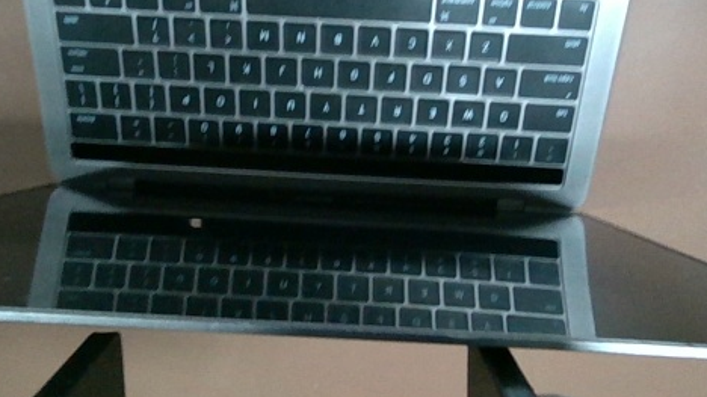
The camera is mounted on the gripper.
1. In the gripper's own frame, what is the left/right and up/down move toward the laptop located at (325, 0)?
right: 0.5 cm, up: 11.1 cm
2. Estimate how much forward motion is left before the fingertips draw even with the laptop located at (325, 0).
13.8 cm
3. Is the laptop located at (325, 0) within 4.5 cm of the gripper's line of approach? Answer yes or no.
no
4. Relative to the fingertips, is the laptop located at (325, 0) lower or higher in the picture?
higher
